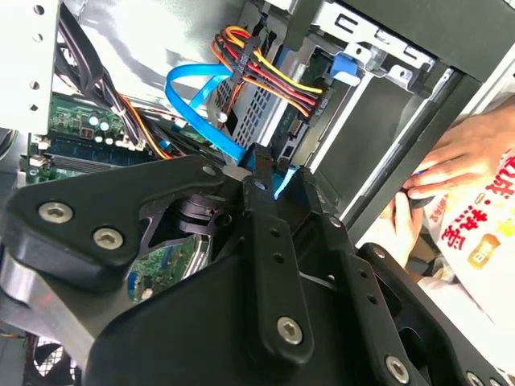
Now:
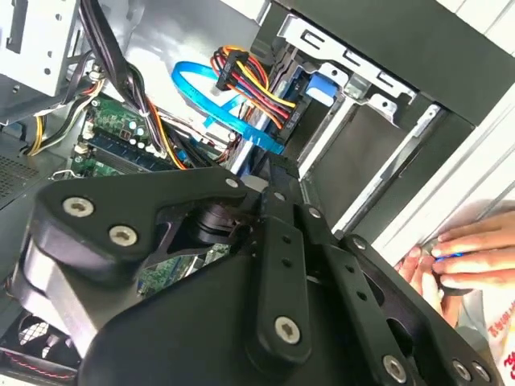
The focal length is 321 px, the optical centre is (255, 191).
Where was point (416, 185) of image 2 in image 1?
[430, 144]
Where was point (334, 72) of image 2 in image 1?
[358, 51]
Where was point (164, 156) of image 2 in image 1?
[141, 148]
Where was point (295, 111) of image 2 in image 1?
[324, 97]
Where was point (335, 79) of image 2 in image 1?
[359, 57]
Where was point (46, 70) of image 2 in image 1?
[32, 106]
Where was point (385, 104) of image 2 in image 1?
[402, 73]
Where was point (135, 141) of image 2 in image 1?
[102, 138]
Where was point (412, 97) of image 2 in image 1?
[431, 65]
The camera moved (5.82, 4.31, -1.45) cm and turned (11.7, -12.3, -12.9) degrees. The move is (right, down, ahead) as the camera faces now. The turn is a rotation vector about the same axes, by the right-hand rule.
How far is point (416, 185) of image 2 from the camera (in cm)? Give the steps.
Same point in image 1: (430, 144)
Lens distortion: small
Without the rotation = (430, 144) rotated by (-11.7, 12.3, 12.9) degrees = (533, 263)
Disparity in x = 533 - 416 = 117 px
Pixels from centre = 533 - 255 = 278 px
Depth = (focal length * move right - pixels from centre * move ahead) / disparity = (321 * 5.82 - 278 * (-1.45)) / 117 = (1868.22 - (-403.1)) / 117 = 2271.32 / 117 = 19.4 cm
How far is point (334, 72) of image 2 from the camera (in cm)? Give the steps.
Same point in image 1: (358, 51)
Lens distortion: small
Without the rotation = (358, 51) rotated by (-11.7, 12.3, 12.9) degrees = (455, 148)
Disparity in x = 455 - 334 = 121 px
Pixels from centre = 455 - 255 = 200 px
Depth = (focal length * move right - pixels from centre * move ahead) / disparity = (321 * 5.82 - 200 * (-1.45)) / 121 = (1868.22 - (-290)) / 121 = 2158.22 / 121 = 17.8 cm
